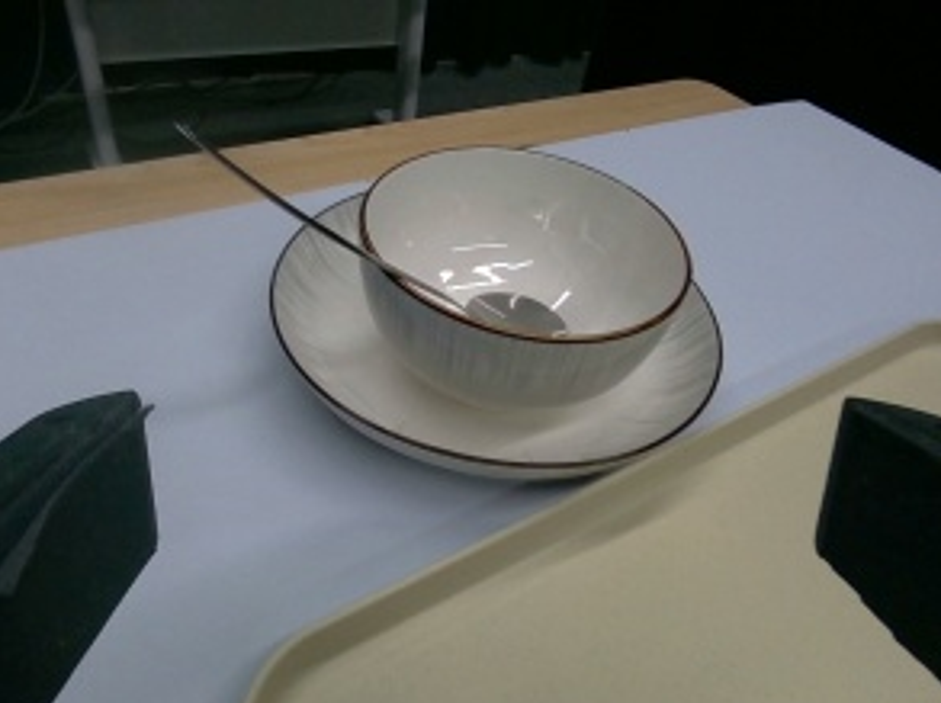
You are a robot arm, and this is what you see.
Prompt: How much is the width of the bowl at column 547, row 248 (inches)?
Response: 4.3 inches

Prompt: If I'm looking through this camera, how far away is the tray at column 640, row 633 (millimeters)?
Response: 217 millimeters

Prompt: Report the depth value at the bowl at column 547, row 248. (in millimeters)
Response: 288 millimeters

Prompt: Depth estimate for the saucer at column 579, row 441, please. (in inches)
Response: 10.3 inches

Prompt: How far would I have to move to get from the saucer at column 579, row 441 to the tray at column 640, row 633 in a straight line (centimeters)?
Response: 7.3 centimeters

